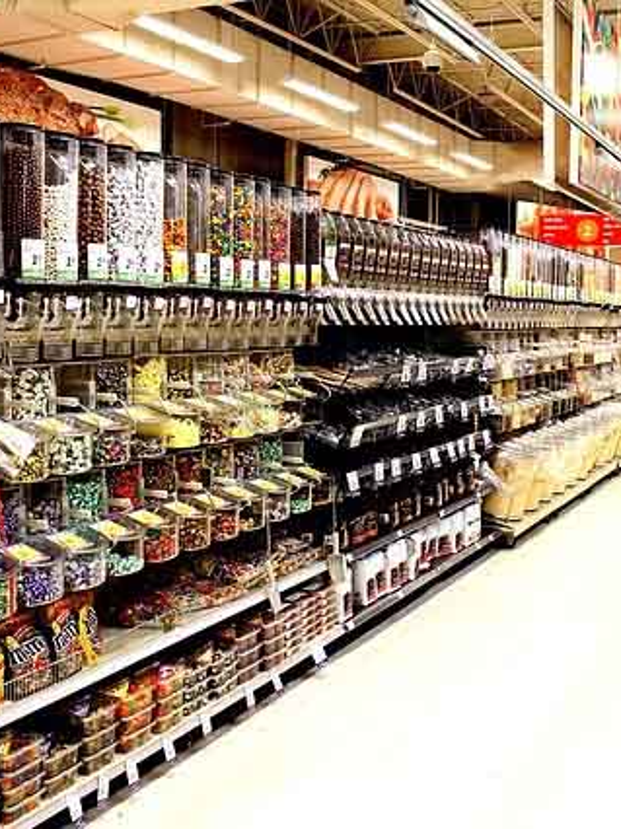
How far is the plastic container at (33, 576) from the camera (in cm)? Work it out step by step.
Endpoints: (29, 543), (29, 609)
True span ≈ 19.9 cm
Span in pixels = 609 - 543 = 66 px
Focal length ≈ 1060 px
Depth = focal length · true span / span in pixels = 1060 · 19.9 / 66 = 319.6 cm
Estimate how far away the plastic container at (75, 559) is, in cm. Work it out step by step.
Endpoints: (76, 528), (76, 592)
True span ≈ 20.6 cm
Span in pixels = 592 - 528 = 64 px
Depth = focal length · true span / span in pixels = 1060 · 20.6 / 64 = 341.2 cm
